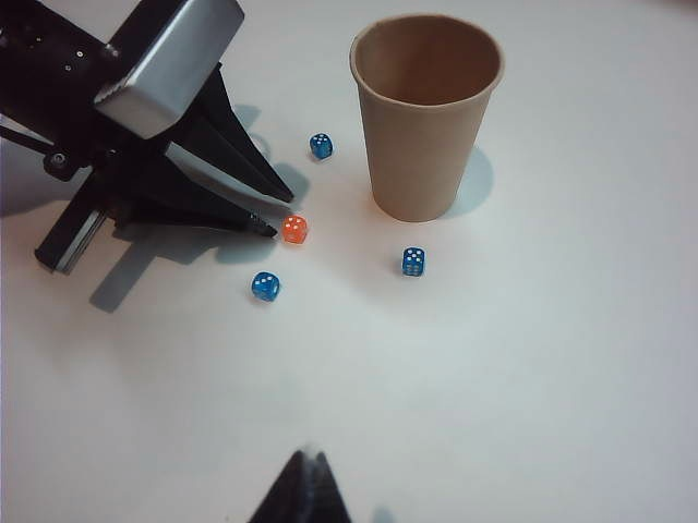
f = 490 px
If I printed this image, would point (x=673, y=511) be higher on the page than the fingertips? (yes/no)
No.
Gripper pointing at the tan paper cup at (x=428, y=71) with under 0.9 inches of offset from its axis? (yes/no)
No.
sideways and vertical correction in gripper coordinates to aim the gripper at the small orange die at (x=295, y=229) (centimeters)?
Move 3 centimeters left and 5 centimeters down.
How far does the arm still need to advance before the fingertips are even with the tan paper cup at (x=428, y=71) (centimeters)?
Around 23 centimeters forward.
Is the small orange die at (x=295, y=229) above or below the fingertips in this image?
In the image, the small orange die at (x=295, y=229) is above the fingertips.
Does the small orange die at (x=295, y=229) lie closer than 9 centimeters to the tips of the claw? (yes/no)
No.
